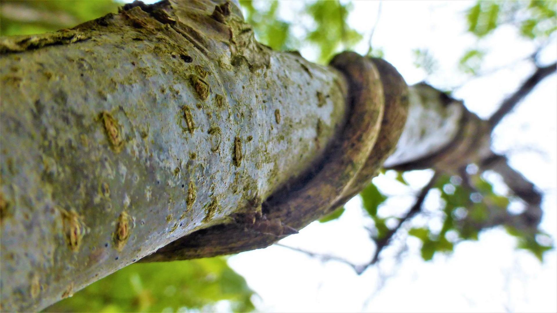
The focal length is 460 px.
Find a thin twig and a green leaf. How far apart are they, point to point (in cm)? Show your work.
Thin twig: pixel (405, 218), depth ≈ 67.2 cm
Green leaf: pixel (533, 247), depth ≈ 74.9 cm
Difference in the image plane ≈ 23.9 cm
Depth difference = 74.9 - 67.2 = 7.7 cm
Total distance = √(difference in the image plane² + depth difference²) = √(23.9² + 7.7²) = 25.1 cm
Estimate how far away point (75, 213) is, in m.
0.229
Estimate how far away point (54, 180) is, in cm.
22.4
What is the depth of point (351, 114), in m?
0.385
